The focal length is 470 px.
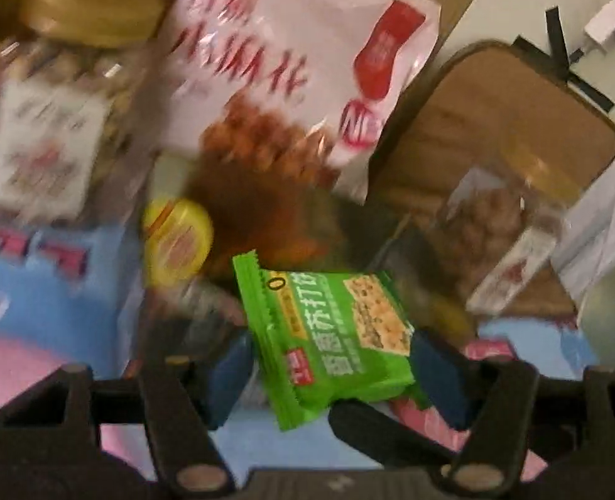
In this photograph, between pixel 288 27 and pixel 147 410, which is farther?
pixel 288 27

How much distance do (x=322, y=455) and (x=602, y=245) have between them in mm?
589

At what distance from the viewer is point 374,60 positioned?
1.151 feet

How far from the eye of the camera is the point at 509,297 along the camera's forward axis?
1.394ft

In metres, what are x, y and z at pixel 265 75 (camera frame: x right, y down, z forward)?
(-0.029, -0.115, 0.295)

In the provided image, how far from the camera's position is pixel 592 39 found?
401 mm

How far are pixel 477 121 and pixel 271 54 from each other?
0.866 feet

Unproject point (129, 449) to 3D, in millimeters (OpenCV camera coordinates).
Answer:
(-90, 100, 208)

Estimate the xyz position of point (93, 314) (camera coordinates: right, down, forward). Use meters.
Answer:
(-0.127, 0.039, 0.256)

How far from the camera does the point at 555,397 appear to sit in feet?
0.28

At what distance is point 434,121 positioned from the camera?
1.480 feet

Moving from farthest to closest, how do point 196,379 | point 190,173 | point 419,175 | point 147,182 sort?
point 419,175 → point 190,173 → point 147,182 → point 196,379

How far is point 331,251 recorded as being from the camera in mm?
314

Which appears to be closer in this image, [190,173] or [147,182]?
[147,182]

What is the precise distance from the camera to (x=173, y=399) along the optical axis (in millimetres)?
83

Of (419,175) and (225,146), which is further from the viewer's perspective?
(419,175)

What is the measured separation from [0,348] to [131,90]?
0.16m

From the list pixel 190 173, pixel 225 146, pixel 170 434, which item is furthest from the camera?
pixel 225 146

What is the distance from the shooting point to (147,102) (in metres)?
0.29

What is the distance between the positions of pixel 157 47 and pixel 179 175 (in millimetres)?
96

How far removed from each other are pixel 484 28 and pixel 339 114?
19.9 centimetres

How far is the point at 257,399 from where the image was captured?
0.25 metres

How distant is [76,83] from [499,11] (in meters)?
0.38
